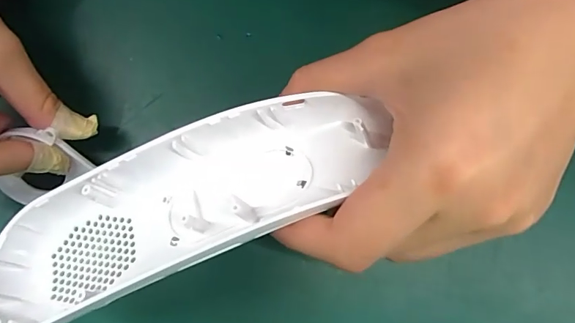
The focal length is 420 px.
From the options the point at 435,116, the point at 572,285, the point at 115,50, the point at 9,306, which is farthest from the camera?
the point at 115,50

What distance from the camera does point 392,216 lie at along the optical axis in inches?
5.04

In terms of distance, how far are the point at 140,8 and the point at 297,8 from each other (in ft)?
0.353

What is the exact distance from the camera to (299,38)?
287 millimetres

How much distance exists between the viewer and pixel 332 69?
0.162 m

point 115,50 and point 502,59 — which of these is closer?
point 502,59

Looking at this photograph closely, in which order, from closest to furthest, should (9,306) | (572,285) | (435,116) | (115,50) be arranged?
(435,116)
(9,306)
(572,285)
(115,50)

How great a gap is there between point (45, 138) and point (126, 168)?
71 millimetres

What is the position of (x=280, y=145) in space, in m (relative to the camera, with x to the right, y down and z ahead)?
(-0.002, -0.007, 0.170)

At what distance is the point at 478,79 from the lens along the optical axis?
0.416ft

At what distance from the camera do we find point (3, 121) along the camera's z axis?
222 mm

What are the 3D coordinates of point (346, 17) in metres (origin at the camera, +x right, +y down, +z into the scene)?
(0.041, -0.099, 0.281)

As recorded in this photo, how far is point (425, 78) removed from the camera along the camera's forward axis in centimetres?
13.8

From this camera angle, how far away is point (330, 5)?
0.281m

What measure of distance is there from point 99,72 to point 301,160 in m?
0.161

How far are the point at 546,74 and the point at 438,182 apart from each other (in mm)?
52

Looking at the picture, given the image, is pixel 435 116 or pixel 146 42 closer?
pixel 435 116

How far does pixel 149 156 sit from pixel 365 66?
92 millimetres

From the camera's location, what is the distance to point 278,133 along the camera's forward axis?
6.74 inches

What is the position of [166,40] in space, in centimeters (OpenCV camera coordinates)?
(-8.1, -8.2, 27.7)

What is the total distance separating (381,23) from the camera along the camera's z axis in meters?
0.275

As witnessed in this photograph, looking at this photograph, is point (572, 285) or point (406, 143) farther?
point (572, 285)

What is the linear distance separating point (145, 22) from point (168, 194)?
158 mm
